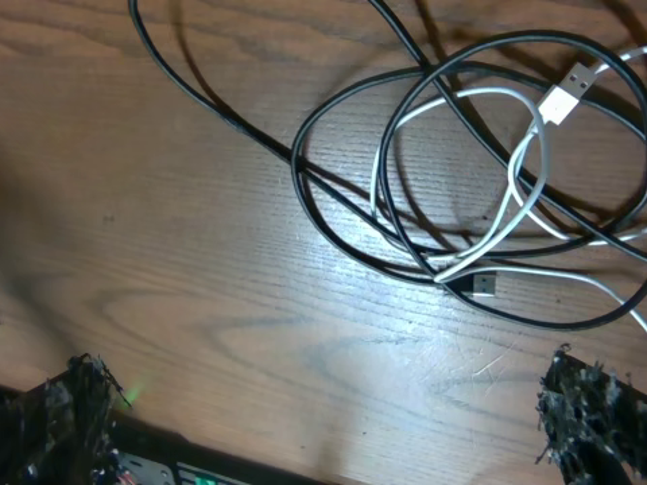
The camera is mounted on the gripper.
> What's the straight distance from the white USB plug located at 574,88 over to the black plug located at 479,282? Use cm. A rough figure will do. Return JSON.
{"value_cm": 12}
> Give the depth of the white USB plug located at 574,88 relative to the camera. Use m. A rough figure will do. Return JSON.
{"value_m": 0.20}
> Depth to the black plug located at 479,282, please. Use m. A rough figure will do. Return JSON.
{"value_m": 0.27}
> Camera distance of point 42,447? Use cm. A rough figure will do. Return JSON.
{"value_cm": 7}
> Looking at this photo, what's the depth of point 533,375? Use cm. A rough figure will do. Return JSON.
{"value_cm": 30}
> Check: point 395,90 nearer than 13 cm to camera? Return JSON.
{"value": false}
